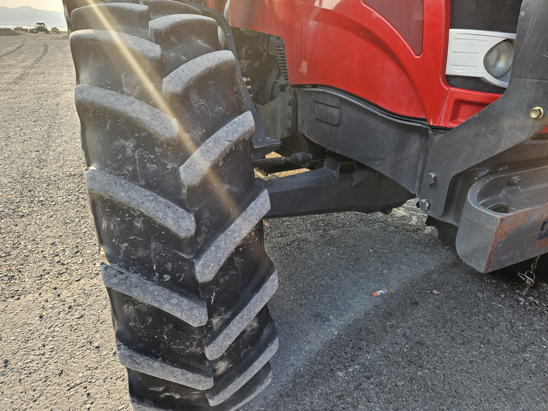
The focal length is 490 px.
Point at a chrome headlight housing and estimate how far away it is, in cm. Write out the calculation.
Pixel: (480, 55)
Endpoints: (448, 49), (511, 61)
Size in the image = √((511 − 448)² + (61 − 49)²) = 64 px
Actual size ≈ 20.9 cm
Distance = focal length × actual size / size in the image = 490 × 20.9 / 64 = 160.0 cm
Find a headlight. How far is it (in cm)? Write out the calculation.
Pixel: (499, 58)
Endpoints: (490, 74), (508, 41)
Size in the image = √((508 − 490)² + (74 − 41)²) = 38 px
Actual size ≈ 12.1 cm
Distance = focal length × actual size / size in the image = 490 × 12.1 / 38 = 156.0 cm
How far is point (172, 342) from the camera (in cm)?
156.4
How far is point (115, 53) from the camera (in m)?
1.597
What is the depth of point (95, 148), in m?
1.546
